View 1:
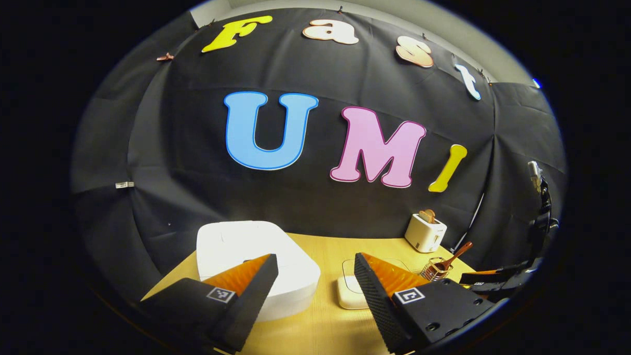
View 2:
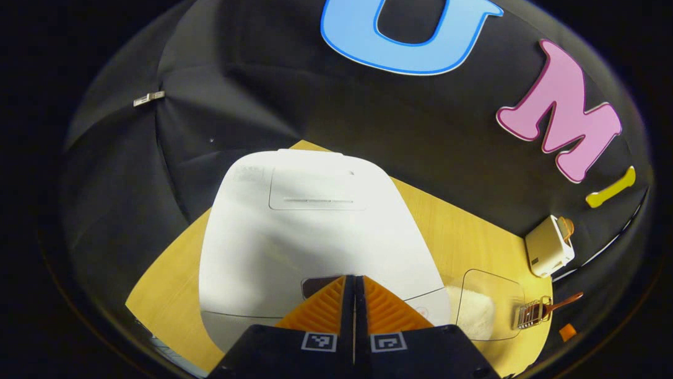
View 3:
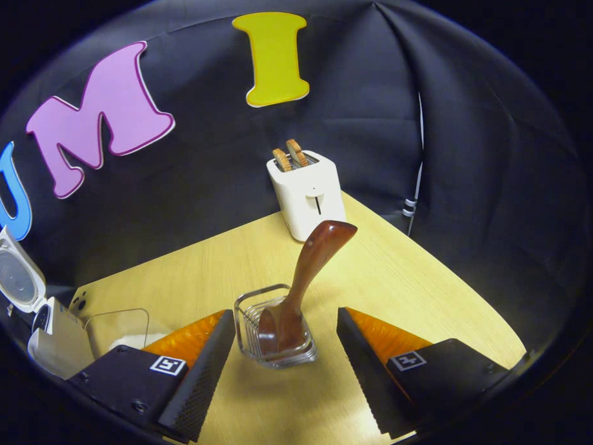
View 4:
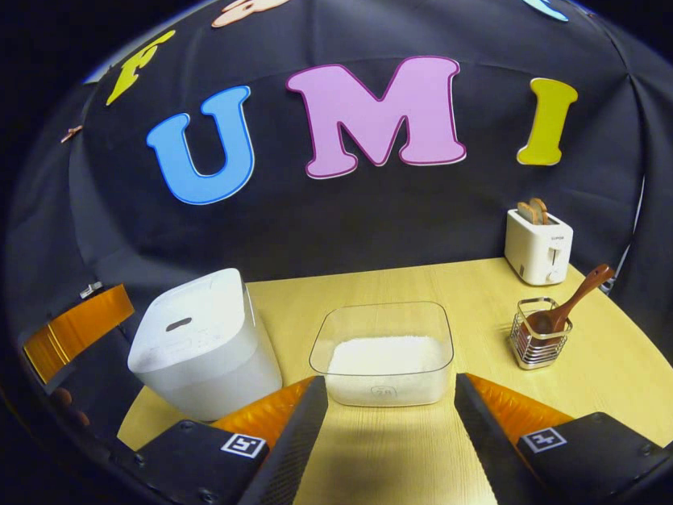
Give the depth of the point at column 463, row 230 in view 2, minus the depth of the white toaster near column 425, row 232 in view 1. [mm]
-104 millimeters.
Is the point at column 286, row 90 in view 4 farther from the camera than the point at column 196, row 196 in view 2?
No.
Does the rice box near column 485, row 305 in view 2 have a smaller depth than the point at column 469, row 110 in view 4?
Yes.
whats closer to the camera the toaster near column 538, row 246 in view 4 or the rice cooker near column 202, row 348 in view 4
The rice cooker.
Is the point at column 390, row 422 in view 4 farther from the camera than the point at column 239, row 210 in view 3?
No.
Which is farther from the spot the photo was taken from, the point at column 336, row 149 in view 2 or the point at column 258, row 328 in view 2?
The point at column 336, row 149 in view 2.
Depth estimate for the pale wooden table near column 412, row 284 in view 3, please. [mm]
285 millimeters.
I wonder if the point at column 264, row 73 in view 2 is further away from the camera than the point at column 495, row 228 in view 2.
No.
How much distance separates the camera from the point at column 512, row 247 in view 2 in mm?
467 millimeters.
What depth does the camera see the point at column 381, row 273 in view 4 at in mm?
748 millimeters.
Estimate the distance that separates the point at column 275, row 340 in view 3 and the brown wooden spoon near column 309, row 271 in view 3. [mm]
98 millimeters.
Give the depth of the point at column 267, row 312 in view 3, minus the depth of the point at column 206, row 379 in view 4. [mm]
-50 millimeters.
